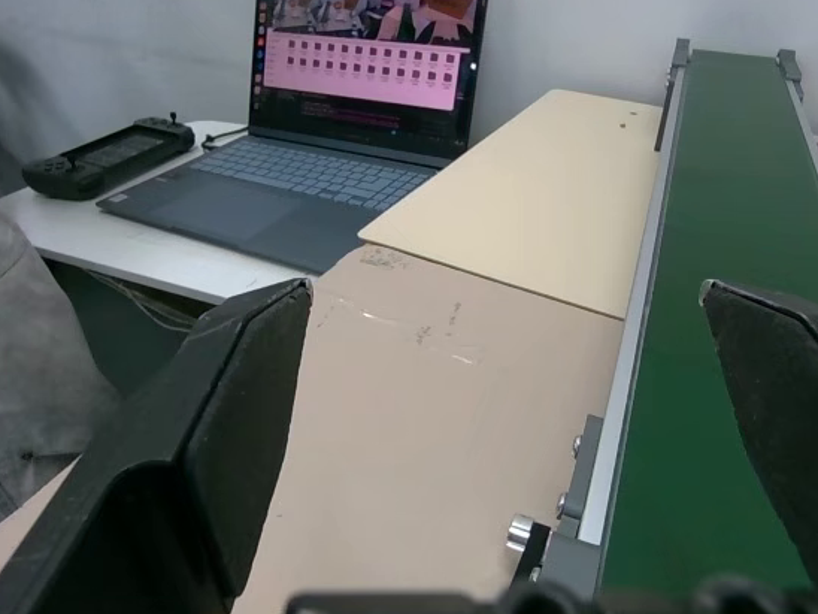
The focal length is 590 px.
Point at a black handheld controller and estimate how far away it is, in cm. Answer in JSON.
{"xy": [112, 150], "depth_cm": 73.5}
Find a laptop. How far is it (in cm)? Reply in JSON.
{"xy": [348, 93], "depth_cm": 74.8}
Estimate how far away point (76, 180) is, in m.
0.665
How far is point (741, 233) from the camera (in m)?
0.274
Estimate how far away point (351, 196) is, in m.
0.630
